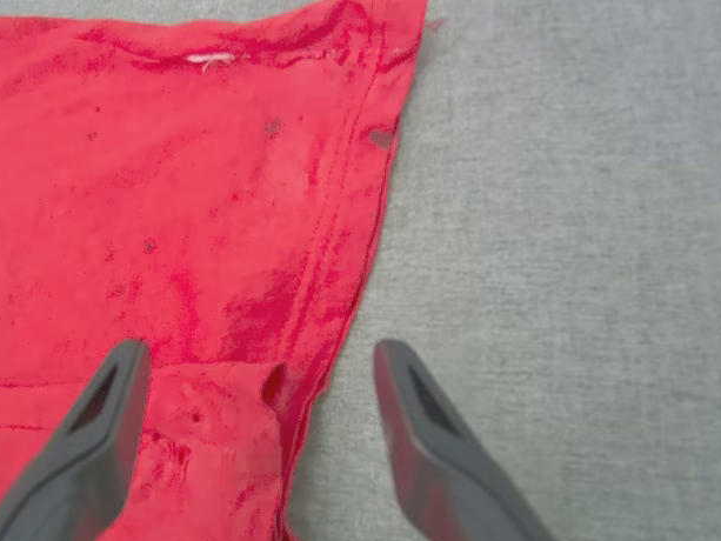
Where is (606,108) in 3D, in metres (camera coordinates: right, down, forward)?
(0.077, -0.051, 0.204)

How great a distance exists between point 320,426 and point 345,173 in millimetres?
82

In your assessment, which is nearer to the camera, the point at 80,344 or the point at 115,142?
the point at 80,344

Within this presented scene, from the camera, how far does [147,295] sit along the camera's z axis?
178 mm

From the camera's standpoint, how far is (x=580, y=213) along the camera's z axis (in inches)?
7.40

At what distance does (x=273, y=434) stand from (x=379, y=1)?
156mm

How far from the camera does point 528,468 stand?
15.8 centimetres

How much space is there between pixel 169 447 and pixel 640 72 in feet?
0.630

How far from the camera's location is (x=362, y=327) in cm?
17.4

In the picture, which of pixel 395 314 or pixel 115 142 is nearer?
pixel 395 314

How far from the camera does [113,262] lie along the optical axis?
0.184 m

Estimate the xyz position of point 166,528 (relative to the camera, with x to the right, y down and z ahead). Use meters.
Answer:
(-0.053, 0.071, 0.145)

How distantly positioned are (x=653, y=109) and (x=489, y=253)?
7.3 cm

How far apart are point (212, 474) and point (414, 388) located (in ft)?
0.265

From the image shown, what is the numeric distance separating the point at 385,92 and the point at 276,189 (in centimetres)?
5.0

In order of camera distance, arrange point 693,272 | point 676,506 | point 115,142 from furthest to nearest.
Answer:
1. point 115,142
2. point 693,272
3. point 676,506

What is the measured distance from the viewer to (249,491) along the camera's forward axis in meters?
0.145

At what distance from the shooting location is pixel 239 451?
0.489ft

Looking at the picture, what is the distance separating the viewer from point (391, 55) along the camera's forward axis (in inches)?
8.23

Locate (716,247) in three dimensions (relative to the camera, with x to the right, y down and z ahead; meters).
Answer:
(0.100, -0.006, 0.182)

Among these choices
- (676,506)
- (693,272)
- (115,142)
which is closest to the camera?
(676,506)

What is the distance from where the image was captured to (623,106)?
20.4cm

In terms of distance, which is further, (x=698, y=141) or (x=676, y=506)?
(x=698, y=141)
